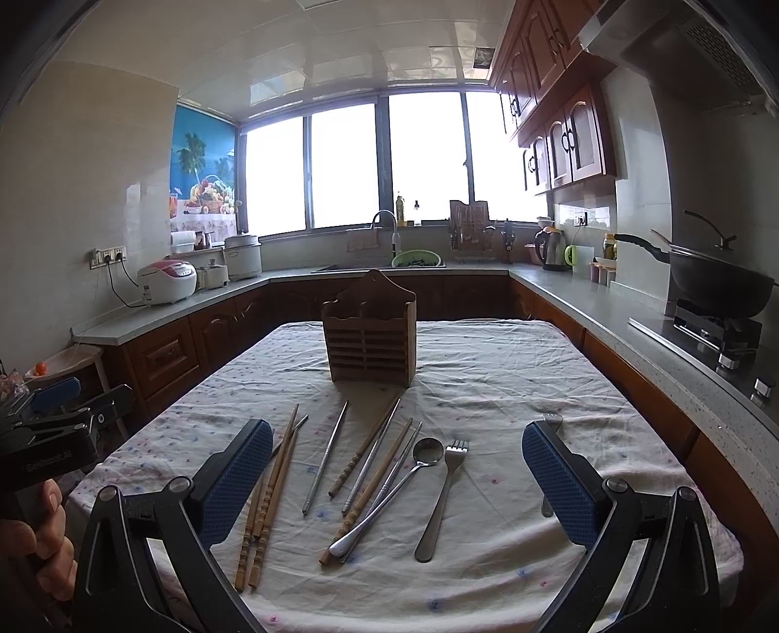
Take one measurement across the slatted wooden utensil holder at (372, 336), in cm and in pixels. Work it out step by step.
Real span ≈ 19.3 cm
Edge pixels: (368, 381), (369, 270)
Span in pixels = √((369 - 368)² + (381 - 270)²) = 111 px
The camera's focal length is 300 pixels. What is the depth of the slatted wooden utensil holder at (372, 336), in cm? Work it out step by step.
Depth = focal length × real span / span in pixels = 300 × 19.3 / 111 = 52.2 cm
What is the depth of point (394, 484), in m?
0.290
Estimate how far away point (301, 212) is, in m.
2.345
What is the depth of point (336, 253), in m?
2.214
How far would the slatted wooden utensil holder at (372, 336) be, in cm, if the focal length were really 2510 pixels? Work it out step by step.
Depth = focal length × real span / span in pixels = 2510 × 19.3 / 111 = 436.4 cm
